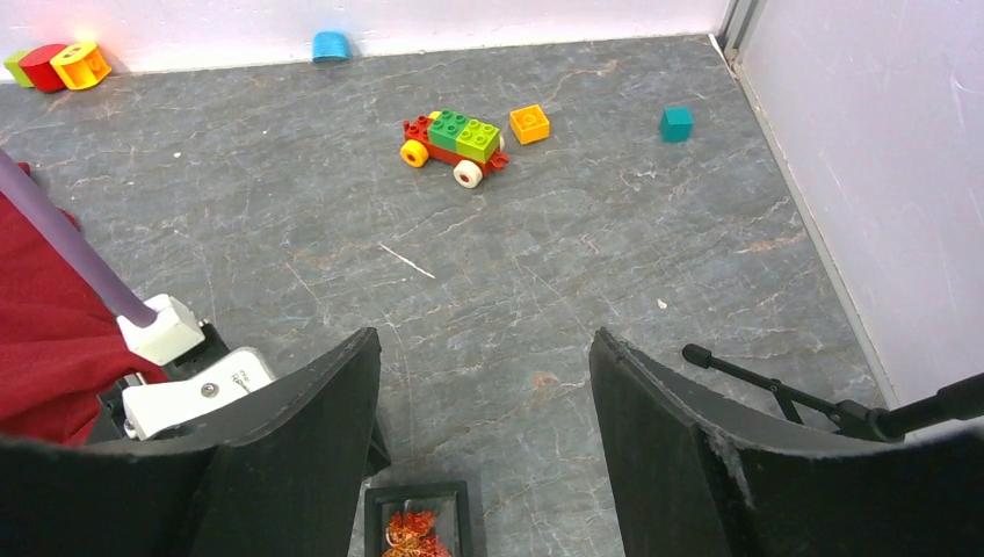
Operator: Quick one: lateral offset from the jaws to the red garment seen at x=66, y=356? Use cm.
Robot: Left by 29.5 cm.
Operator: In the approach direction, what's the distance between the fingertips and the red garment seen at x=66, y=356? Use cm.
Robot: 9.7 cm.
